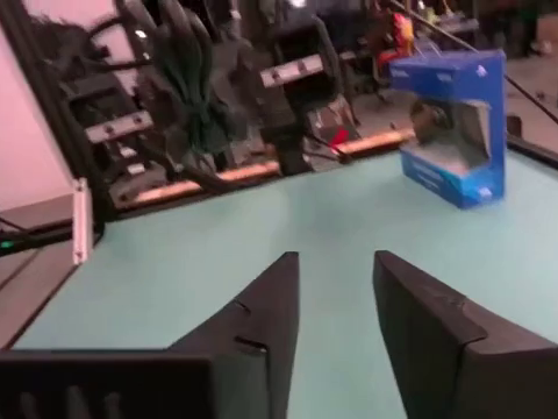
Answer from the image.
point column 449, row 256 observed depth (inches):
15.4
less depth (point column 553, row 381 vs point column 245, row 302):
point column 553, row 381
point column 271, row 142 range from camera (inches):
27.2
